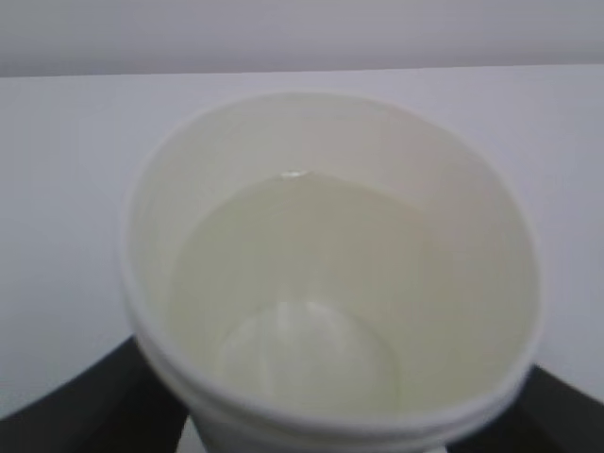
The surface at (294, 58) has a depth from the camera of 32.1 centimetres.
Of the surface at (46, 244) and the surface at (227, 25), the one farther from the camera is the surface at (227, 25).
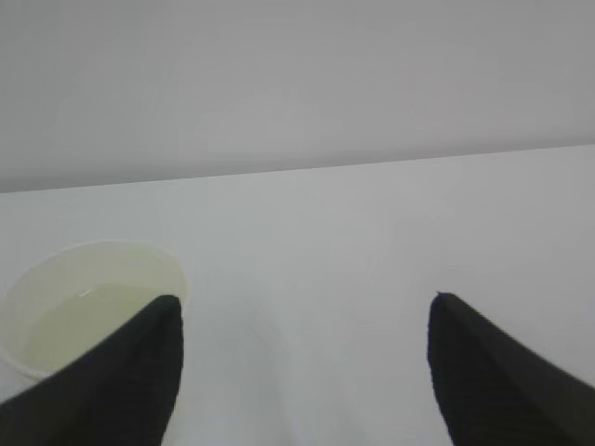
The cup located at (88, 302) has a depth from the camera of 19.7 centimetres.
Of the surface at (382, 343) and the surface at (470, 131), the one farther from the camera is the surface at (470, 131).
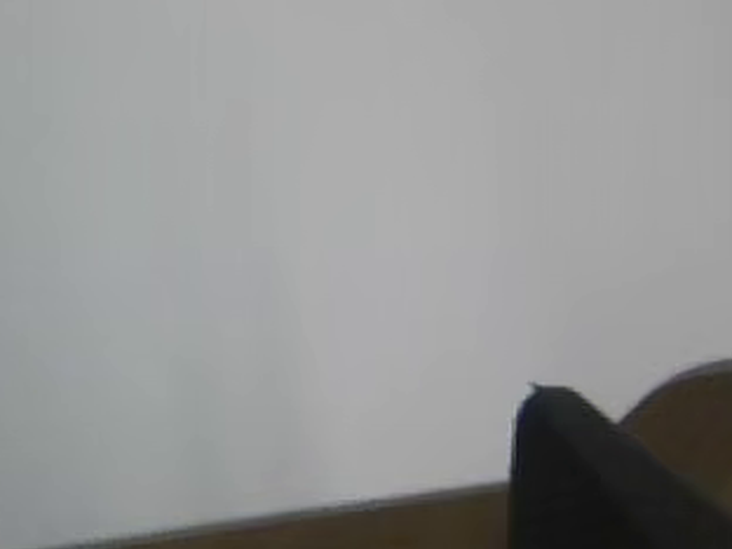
The surface at (12, 22) has a depth from the camera of 37.6 centimetres.
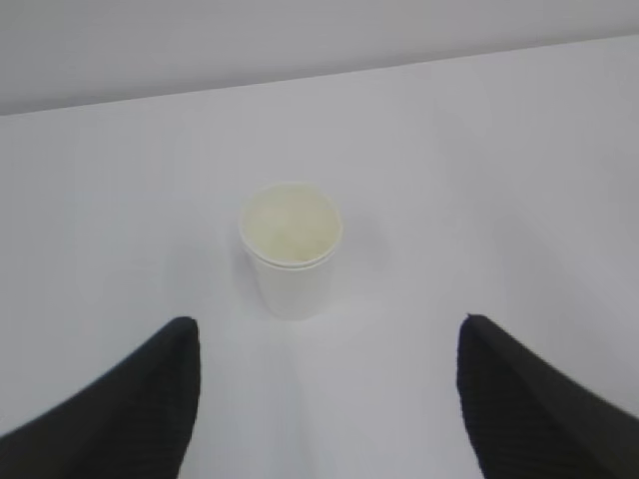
The surface at (84, 25) has a depth from the camera of 51.0 centimetres.
